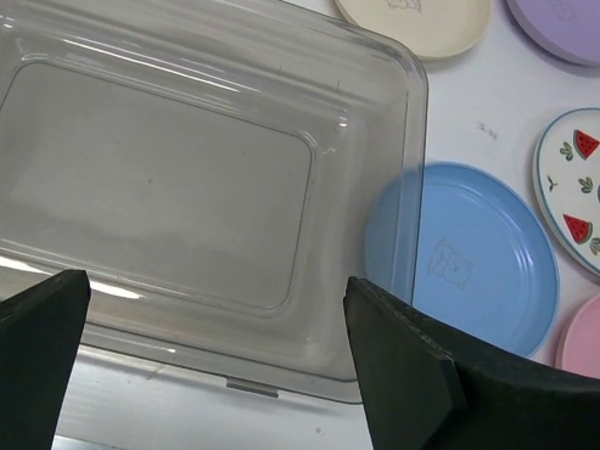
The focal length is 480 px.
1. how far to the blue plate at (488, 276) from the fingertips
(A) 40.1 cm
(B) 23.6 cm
(A)
